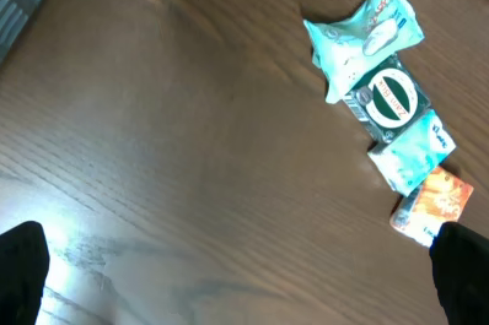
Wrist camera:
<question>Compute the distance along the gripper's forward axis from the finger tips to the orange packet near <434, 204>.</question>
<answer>The orange packet near <434, 204>: 23.1 centimetres.</answer>
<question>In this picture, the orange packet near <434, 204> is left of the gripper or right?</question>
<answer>It's right for the orange packet near <434, 204>.</answer>
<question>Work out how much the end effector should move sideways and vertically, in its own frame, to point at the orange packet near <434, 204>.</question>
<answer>Move the gripper 19.1 centimetres to the right and 18.2 centimetres down.</answer>
